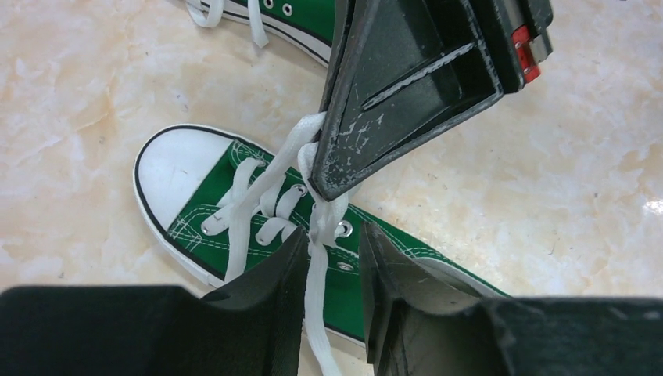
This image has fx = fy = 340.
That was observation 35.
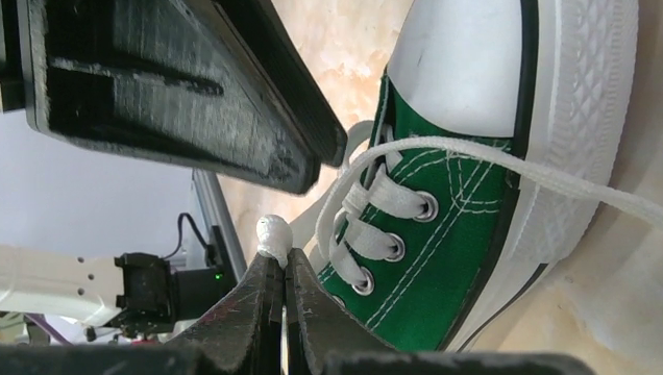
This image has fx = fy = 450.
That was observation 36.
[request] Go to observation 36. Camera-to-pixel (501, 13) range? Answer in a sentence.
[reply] Its depth is about 11.5 centimeters.
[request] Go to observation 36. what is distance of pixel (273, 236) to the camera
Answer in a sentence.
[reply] It's 12.6 centimeters away.
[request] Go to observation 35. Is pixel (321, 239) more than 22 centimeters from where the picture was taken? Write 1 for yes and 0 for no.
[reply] 0
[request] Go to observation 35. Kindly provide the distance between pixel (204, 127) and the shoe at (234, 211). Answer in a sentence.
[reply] The distance is about 7.5 centimeters.
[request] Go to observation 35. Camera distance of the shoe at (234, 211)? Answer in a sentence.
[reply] I'd say 18.8 centimeters.
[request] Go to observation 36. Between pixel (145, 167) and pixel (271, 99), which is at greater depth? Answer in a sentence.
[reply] That would be pixel (145, 167).
